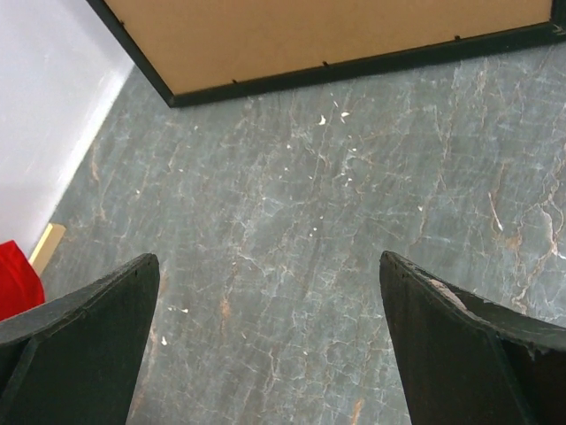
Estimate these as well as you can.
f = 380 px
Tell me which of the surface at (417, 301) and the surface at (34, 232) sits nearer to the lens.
surface at (417, 301)
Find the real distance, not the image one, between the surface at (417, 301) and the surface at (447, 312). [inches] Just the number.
0.7
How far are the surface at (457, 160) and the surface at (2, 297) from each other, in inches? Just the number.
17.7
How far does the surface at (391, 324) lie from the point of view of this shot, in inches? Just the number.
5.3
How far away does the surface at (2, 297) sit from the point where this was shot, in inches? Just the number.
14.3
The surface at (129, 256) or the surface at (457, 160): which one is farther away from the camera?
surface at (129, 256)
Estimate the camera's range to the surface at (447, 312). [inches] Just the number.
3.6
